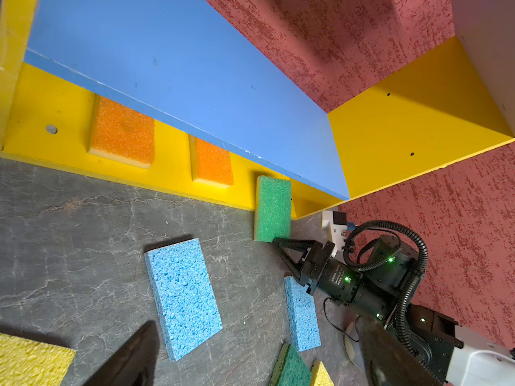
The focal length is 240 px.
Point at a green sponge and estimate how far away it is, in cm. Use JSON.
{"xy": [273, 213], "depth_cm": 46.0}
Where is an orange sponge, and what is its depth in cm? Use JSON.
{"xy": [121, 142], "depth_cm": 29.0}
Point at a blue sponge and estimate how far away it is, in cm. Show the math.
Location: (183, 292)
Edge pixels: (157, 307), (213, 292)
Size in pixels = √((213 - 157)² + (307 - 292)²) = 58 px
True size ≈ 7.5 cm
Depth = focal length × true size / size in pixels = 240 × 7.5 / 58 = 31.0 cm
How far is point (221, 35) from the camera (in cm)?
32.0
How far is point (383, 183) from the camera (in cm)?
46.1
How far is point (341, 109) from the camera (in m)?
0.55
